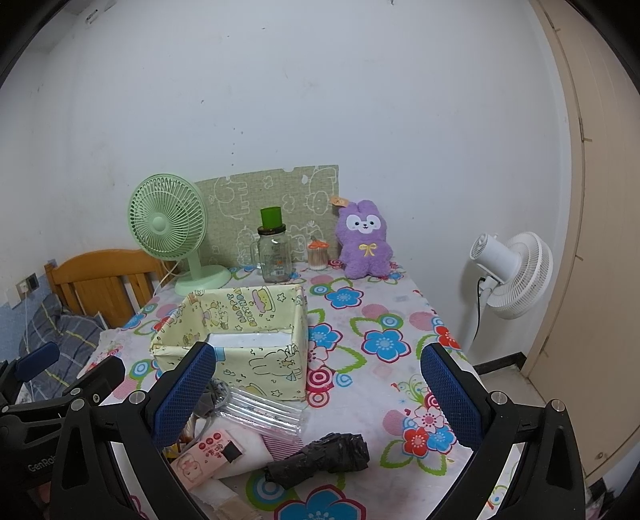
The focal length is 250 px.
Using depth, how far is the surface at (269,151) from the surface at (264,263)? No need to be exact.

about 13 in

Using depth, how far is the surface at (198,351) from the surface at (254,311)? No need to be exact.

about 12 in

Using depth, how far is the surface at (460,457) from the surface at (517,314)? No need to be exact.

about 22 in

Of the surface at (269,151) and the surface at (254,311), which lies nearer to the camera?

the surface at (254,311)

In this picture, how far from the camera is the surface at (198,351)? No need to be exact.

about 4 in

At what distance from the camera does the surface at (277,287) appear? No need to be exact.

about 15 in

